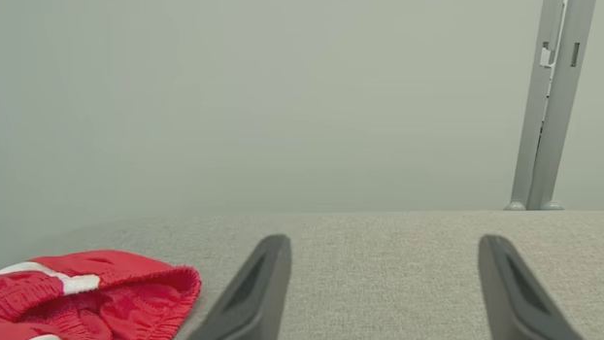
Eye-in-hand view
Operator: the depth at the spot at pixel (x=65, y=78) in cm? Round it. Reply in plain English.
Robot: Looks like 75 centimetres.
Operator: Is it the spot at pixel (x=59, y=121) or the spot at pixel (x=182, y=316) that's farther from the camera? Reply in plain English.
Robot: The spot at pixel (x=59, y=121).
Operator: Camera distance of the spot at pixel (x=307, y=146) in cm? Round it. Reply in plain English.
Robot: About 76 centimetres from the camera.
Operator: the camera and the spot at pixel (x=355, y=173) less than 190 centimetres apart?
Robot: yep
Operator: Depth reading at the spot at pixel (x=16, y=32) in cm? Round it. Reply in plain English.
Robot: About 73 centimetres from the camera.
